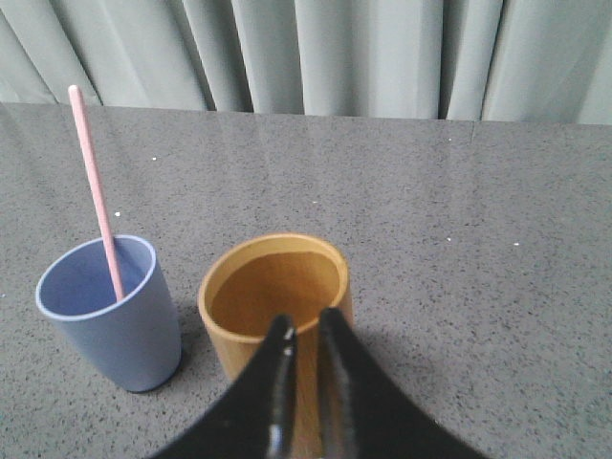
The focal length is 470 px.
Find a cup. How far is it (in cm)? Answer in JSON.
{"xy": [128, 337], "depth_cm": 30.6}
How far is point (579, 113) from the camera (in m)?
0.597
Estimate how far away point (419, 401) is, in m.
0.327
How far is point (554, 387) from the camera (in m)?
0.322
